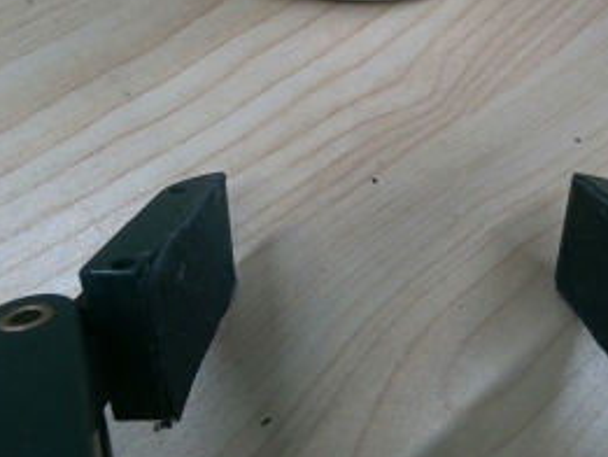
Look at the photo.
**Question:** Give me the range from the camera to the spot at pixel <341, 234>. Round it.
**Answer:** 11 centimeters

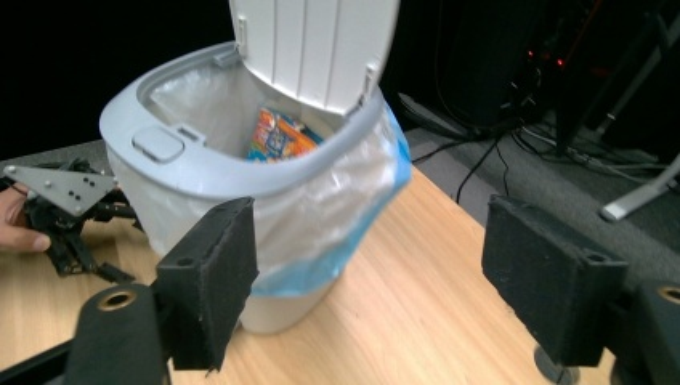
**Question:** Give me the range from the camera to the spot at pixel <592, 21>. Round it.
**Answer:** 166 centimeters

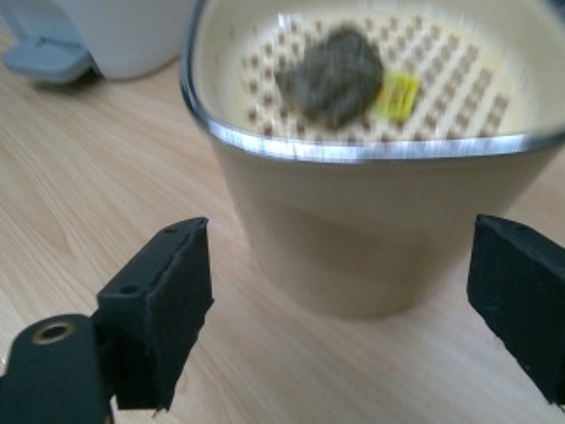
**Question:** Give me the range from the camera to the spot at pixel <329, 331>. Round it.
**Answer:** 21 centimeters

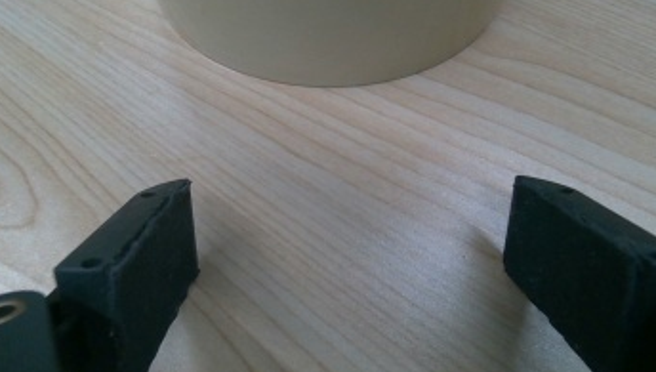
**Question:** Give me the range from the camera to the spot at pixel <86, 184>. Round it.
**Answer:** 11 centimeters

